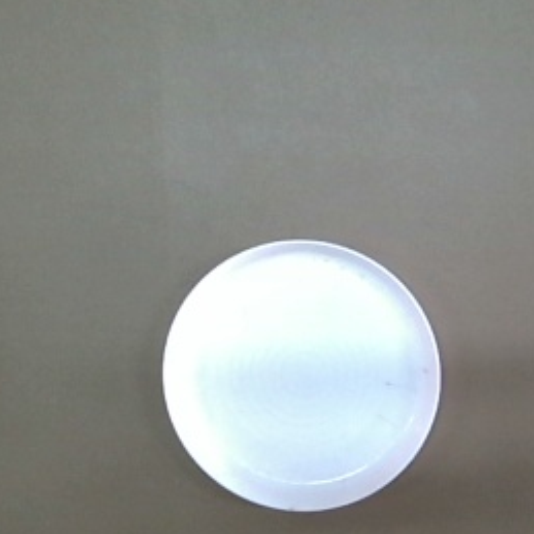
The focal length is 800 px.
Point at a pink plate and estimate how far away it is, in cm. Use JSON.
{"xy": [302, 376], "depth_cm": 54.7}
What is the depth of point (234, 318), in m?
0.54
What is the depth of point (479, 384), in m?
0.55
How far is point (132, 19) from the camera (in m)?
0.50
